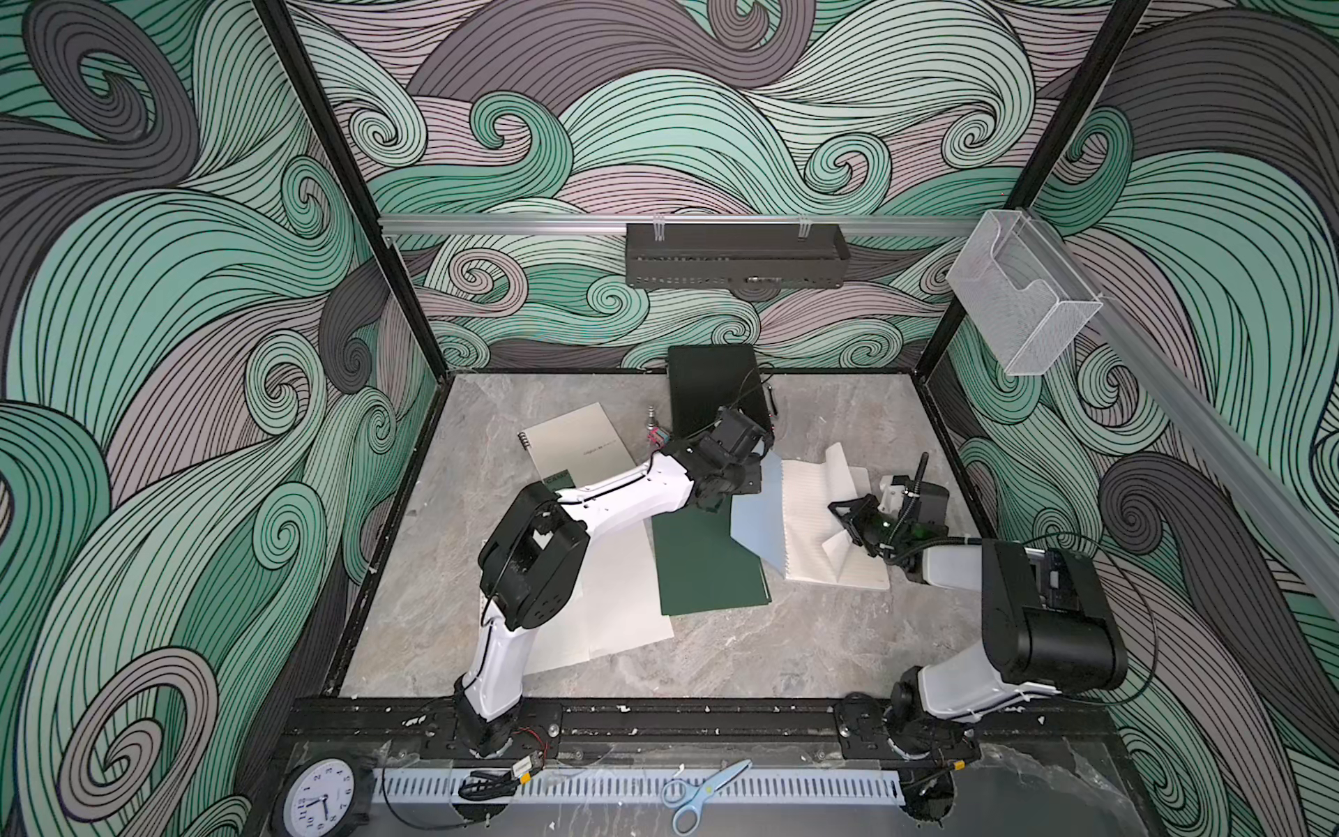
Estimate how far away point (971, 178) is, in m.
0.922
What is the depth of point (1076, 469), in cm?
83.0
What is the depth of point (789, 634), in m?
0.845
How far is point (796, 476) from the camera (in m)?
1.041
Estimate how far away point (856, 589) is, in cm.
89.0
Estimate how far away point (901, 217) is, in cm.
97.5
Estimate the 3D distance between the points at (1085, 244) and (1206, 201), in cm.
18.4
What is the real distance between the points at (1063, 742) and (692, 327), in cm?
96.3
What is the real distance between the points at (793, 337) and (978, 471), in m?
0.487
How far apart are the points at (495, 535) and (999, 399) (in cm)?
98.8
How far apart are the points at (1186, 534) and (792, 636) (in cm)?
54.3
